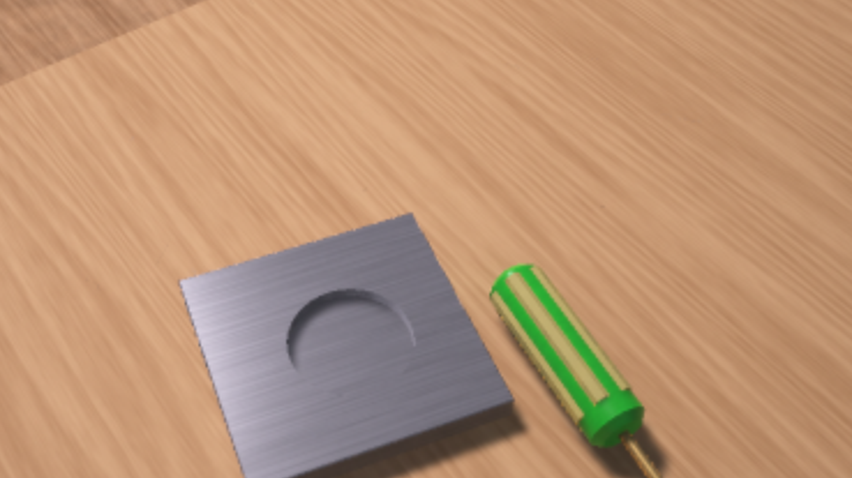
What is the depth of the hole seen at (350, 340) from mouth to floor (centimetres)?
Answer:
0.5
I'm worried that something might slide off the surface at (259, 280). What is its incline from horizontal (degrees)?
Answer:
0
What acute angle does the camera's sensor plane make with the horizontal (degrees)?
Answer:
40
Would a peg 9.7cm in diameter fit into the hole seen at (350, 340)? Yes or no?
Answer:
no
